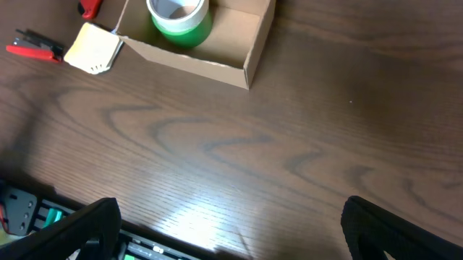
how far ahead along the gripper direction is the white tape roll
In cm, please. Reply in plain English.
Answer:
The gripper's remaining advance to be level with the white tape roll is 26.4 cm.
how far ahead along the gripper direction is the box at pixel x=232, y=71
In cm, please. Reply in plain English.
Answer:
The gripper's remaining advance to be level with the box is 24.1 cm.
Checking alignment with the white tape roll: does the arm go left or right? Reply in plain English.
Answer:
Measured against the claw, the white tape roll lies left.
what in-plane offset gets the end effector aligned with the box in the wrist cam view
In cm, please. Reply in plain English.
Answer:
The planar move that aligns the end effector with the box is 0.2 cm right and 1.2 cm up.
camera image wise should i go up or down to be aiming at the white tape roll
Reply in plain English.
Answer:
Pointing the TCP at the white tape roll means moving it in the image up.
